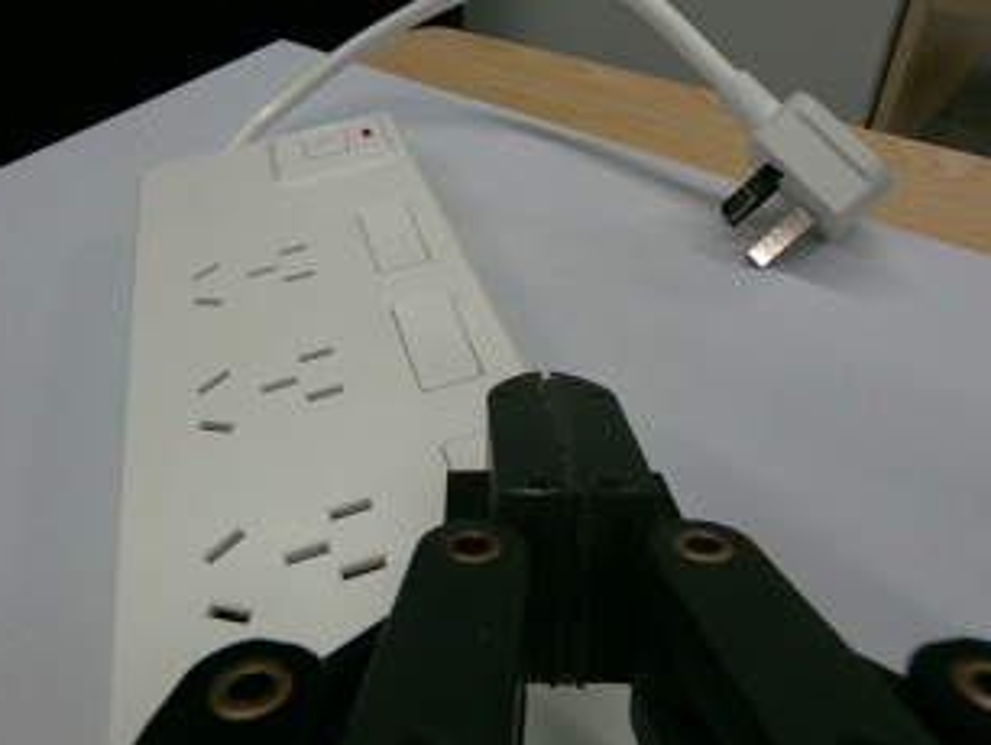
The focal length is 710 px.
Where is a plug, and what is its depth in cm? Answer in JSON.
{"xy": [817, 163], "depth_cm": 18.0}
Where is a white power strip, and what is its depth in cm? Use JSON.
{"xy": [322, 351], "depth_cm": 15.8}
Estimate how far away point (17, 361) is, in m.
0.206
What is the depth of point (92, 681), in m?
0.136
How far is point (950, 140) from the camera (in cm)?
134.5
